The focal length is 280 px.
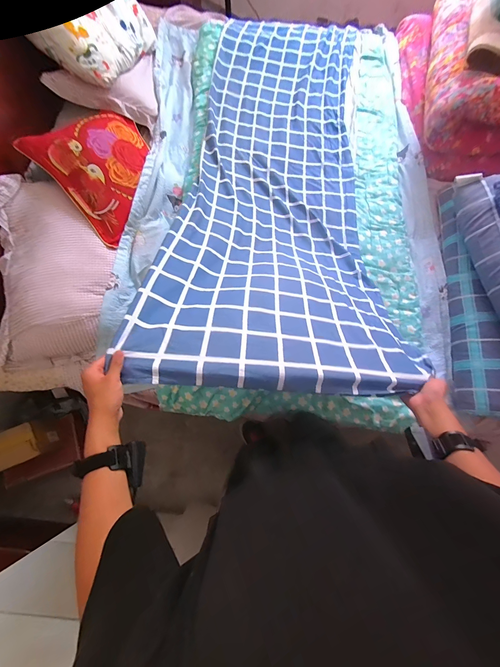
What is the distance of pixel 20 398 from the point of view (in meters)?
1.17

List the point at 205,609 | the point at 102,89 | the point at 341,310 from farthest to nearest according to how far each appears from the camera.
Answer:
1. the point at 102,89
2. the point at 341,310
3. the point at 205,609

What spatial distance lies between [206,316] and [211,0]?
231.4 cm

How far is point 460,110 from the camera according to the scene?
36.87 inches

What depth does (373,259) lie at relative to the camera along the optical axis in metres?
1.03

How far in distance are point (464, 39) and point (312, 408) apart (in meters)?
1.45

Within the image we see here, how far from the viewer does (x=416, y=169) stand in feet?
3.71

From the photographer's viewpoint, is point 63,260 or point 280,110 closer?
point 63,260

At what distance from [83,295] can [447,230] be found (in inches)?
51.28

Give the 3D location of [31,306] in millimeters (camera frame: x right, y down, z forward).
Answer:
(-654, -82, 823)

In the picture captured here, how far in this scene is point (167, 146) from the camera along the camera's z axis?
1.14 metres

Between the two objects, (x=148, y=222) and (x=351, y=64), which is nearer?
(x=148, y=222)

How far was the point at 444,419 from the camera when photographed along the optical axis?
1.600ft

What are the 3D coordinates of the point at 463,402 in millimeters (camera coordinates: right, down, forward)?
(673, 217, 869)

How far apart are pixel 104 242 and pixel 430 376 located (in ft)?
3.38

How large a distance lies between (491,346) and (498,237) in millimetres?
338

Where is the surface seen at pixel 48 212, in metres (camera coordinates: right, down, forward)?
(-0.690, -0.415, 0.944)

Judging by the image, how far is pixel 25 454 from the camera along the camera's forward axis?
0.98 meters

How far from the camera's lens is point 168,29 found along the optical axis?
51.16 inches

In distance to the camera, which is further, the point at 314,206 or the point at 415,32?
the point at 415,32

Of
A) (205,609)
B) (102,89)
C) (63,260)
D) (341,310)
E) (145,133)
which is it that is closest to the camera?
(205,609)

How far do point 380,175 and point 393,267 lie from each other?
41.1 centimetres

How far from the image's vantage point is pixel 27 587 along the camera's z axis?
65.8 cm
